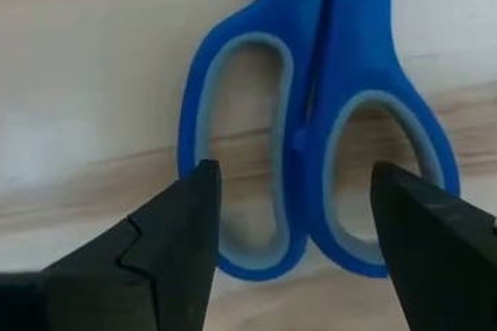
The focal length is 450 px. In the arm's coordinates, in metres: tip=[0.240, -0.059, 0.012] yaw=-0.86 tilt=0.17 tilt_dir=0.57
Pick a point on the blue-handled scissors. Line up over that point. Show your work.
Blue-handled scissors: at (312, 112)
Where the gripper would land: (297, 176)
Error right in the picture ~ 0.004 m
Error up in the picture ~ 0.017 m
Picture right, in the arm's axes = (cos(yaw), sin(yaw)) = (cos(-0.86), sin(-0.86)) = (0.652, -0.758)
Picture up, in the arm's axes = (-sin(yaw), cos(yaw)) = (0.758, 0.652)
Move = error right * picture right + error up * picture up = 0.004 * (0.652, -0.758) + 0.017 * (0.758, 0.652) = (0.015, 0.008) m
New position = tip + move = (0.240, -0.059) + (0.015, 0.008) = (0.255, -0.051) m
Distance to move = sqrt(0.015**2 + 0.008**2) = 0.017 m
Lined up before the move (within 0.02 m)? 0.017 < 0.02, so yes
